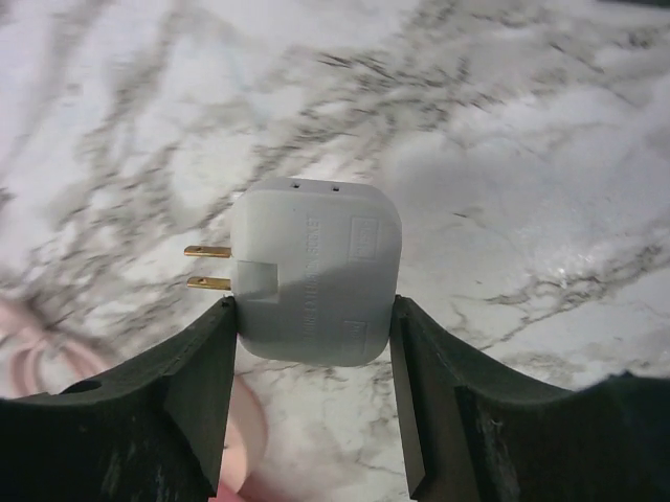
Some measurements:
Is the camera closer to the spot at (x=539, y=177) than to the spot at (x=436, y=344)? Reply YES or NO.
NO
From where this photo was taken, how far away is the spot at (x=578, y=196)? Tell me briefly.
I'd say 19.9 centimeters.
Find the real distance, not the image one, between the spot at (x=481, y=91) and the spot at (x=504, y=288). Tell me briefly.
Approximately 10.2 centimeters.
In this image, is the spot at (x=481, y=91) over 9 centimeters away from the camera? Reply YES or NO.
YES
Is the spot at (x=536, y=246) farther from the camera than the spot at (x=439, y=328), or is it the other way around? Tell me briefly.
It would be the spot at (x=536, y=246).
